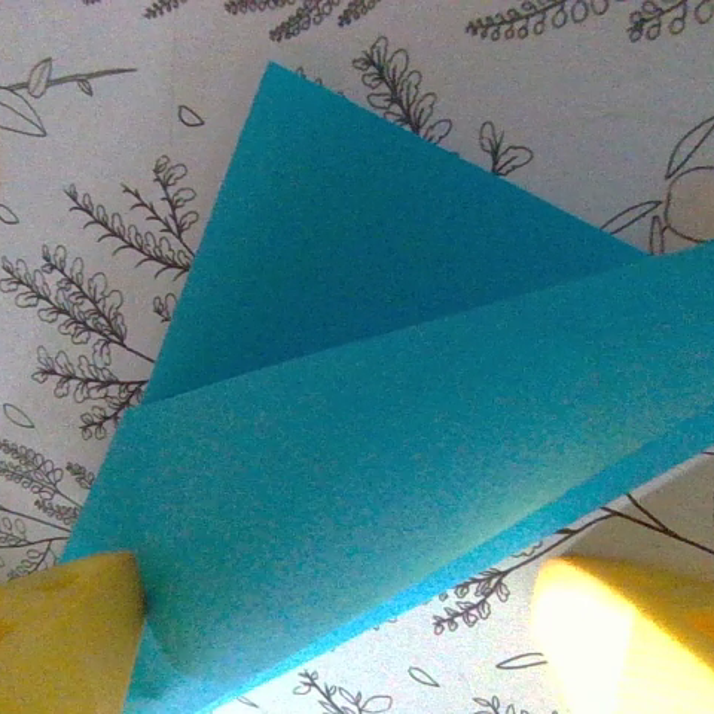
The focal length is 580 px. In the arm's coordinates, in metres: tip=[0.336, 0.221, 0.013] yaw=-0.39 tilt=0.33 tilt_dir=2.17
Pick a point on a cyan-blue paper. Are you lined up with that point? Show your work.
Cyan-blue paper: at (415, 368)
Going straight down, the gripper lands at: (349, 577)
Gap right in the picture ≈ 0.010 m
Gap up in the picture ≈ 0.038 m
Picture right, in the arm's axes = (cos(yaw), sin(yaw)) = (cos(-0.39), sin(-0.39)) = (0.925, -0.380)
Picture up, in the arm's axes = (-sin(yaw), cos(yaw)) = (0.380, 0.925)
Move = gap right · picture right + gap up · picture up = 0.010 · (0.925, -0.380) + 0.038 · (0.380, 0.925) = (0.024, 0.031) m
New position = tip + move = (0.336, 0.221) + (0.024, 0.031) = (0.360, 0.252) m
Distance to move = √(0.024² + 0.031²) = 0.039 m
Lined up (within 0.02 m)? 0.039 ≥ 0.02, so no
